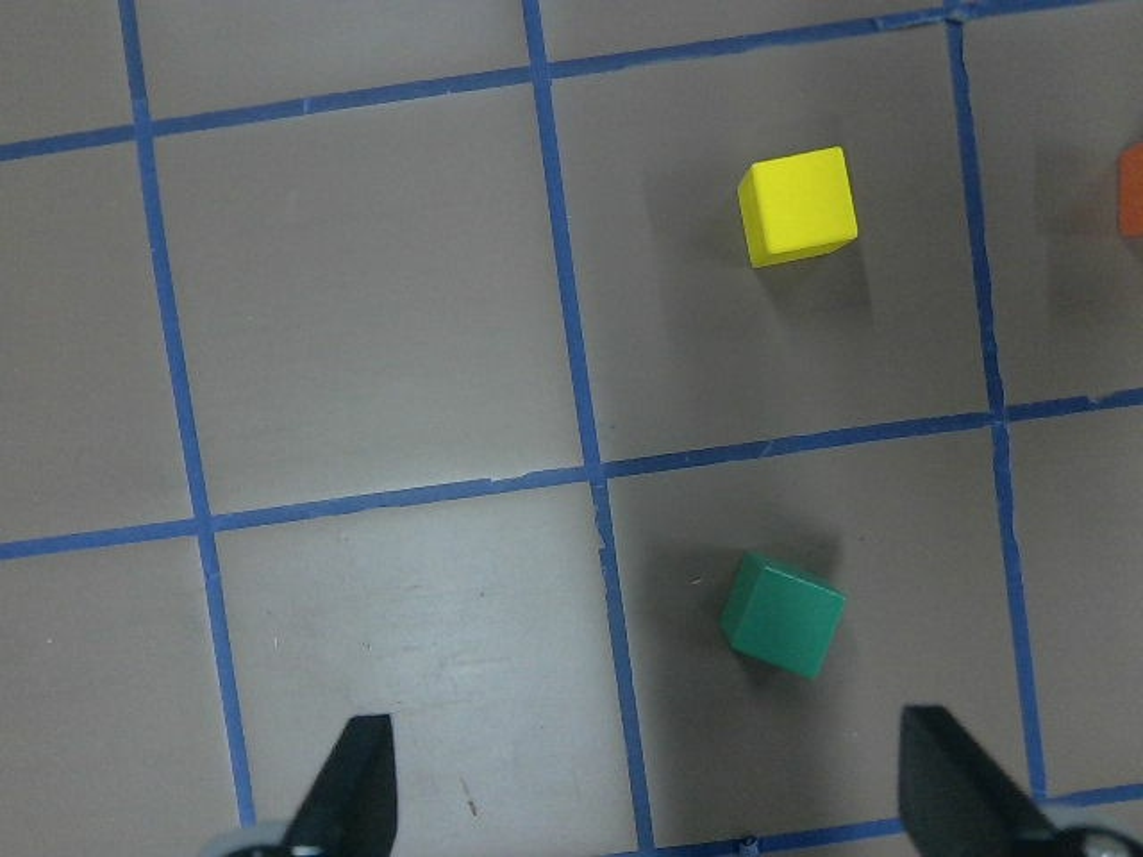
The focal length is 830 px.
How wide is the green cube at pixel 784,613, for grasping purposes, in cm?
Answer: 6.2 cm
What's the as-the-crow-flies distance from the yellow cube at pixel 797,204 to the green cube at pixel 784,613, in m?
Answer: 0.218 m
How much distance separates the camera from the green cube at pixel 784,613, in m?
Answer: 0.445 m
